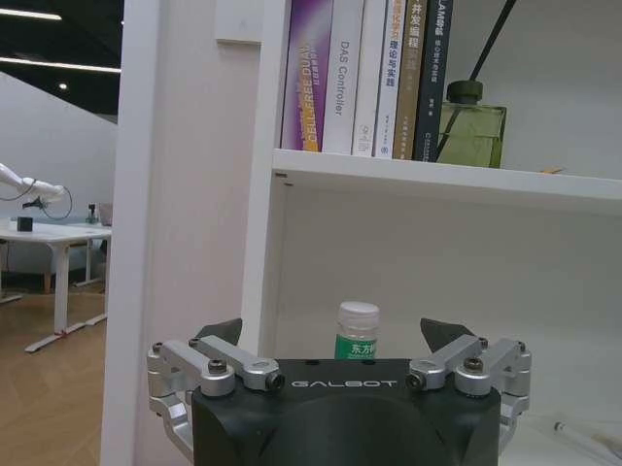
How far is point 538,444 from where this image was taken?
530mm

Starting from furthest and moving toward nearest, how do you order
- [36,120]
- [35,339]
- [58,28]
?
[58,28] > [36,120] > [35,339]

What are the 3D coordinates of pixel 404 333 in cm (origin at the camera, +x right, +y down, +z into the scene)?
(14.4, 14.7, 59.1)

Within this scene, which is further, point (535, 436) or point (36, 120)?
point (36, 120)

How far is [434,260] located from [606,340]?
0.996 ft

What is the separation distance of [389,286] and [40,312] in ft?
11.412

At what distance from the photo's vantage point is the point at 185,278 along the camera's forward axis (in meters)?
0.597

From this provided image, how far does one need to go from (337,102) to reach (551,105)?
1.262ft

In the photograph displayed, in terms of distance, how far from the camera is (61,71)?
5.309 m

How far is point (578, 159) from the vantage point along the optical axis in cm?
57.8

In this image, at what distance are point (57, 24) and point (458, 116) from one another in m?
6.666

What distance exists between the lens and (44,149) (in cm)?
402.6

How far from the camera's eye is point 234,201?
586mm

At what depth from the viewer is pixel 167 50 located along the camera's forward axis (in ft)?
1.878

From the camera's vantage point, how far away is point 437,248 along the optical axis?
0.582 m

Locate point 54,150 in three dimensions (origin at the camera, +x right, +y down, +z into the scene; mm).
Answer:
(-2789, -951, 4159)

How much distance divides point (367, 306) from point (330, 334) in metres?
0.220

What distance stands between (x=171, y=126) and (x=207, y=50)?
0.411 ft

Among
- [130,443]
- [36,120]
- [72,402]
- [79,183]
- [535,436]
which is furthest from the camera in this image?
[79,183]

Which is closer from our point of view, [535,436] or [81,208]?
[535,436]

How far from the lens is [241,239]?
1.931 feet

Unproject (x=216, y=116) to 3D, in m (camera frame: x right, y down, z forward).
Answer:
(-0.143, -0.183, 0.578)

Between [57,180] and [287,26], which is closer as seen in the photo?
[287,26]
